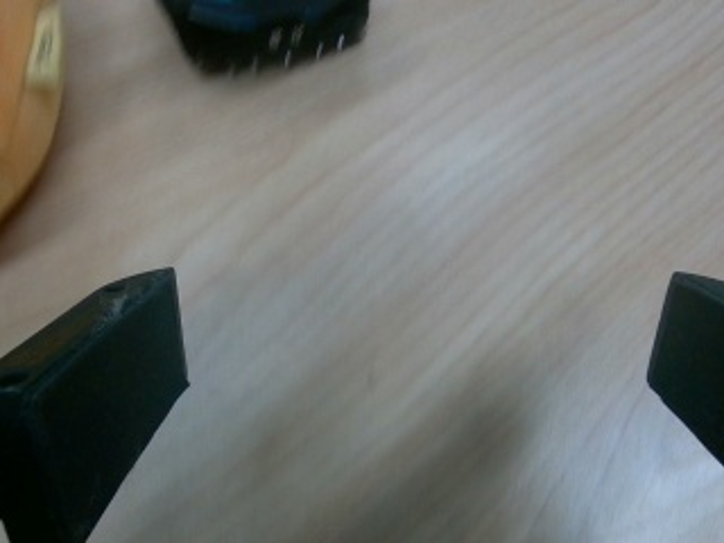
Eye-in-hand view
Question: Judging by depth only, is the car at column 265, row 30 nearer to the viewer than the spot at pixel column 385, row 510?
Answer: No.

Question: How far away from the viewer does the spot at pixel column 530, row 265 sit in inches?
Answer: That's 5.6 inches.

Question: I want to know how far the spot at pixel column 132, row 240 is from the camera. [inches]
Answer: Maybe 5.7 inches.

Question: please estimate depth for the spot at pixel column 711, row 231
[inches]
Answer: 5.8 inches, roughly.

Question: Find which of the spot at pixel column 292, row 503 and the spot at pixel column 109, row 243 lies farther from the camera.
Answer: It would be the spot at pixel column 109, row 243.

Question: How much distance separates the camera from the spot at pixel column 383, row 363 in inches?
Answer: The depth is 5.1 inches.

